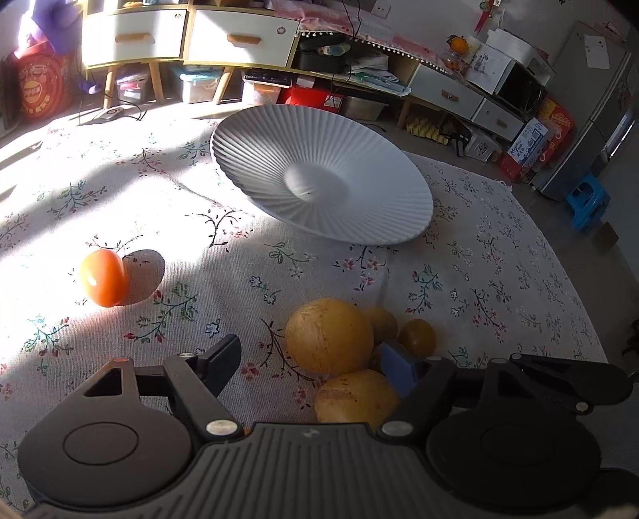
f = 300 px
Give the depth of the brown round fruit at (x=329, y=334) relative to the camera. Use centimeters. Tell me briefly.
14.4 cm, roughly.

Tell me if the brown round fruit at (x=329, y=334) would slide into a 3.6 cm opening without touching the sides. True or false?
False.

Judging from the image, how far is the white ribbed plate at (x=316, y=170) from the brown round fruit at (x=329, y=334), in centimeters? Answer in a sentence.
I get 19.3 cm.

